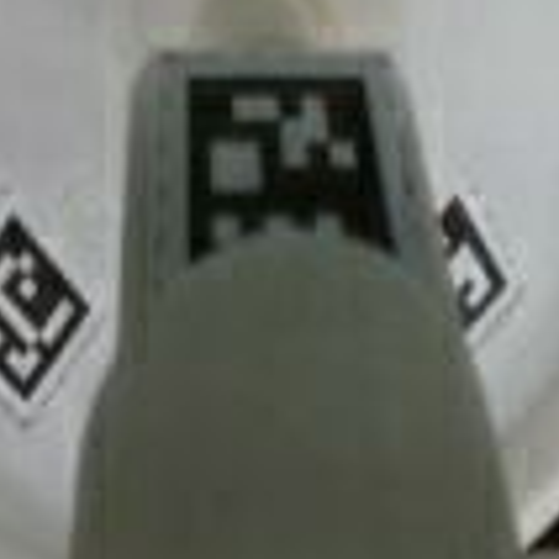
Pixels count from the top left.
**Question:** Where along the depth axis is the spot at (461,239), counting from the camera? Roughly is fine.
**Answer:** 7 in

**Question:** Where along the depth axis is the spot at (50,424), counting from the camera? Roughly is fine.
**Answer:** 7 in

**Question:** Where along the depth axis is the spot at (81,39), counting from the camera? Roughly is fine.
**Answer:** 6 in

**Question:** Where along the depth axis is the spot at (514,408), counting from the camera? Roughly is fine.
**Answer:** 8 in

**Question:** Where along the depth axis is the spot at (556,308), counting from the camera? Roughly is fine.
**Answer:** 7 in

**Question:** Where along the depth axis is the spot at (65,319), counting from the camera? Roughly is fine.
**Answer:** 7 in

